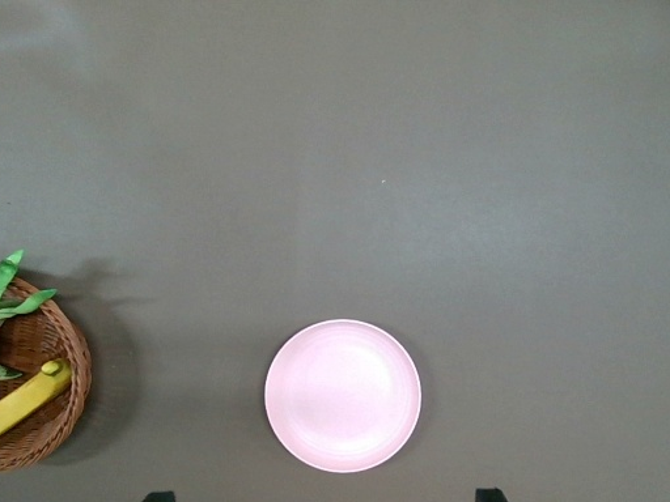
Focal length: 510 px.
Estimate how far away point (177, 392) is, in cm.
66.7
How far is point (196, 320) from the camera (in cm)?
65.9
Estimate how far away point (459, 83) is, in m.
0.628
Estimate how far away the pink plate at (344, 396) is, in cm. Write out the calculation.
True size: about 19.7 cm
Edge pixels: (264, 396), (420, 396)
Size in pixels = 420 - 264 = 156 px
Distance from the camera = focal length * true size / size in pixels = 510 * 19.7 / 156 = 64.4 cm
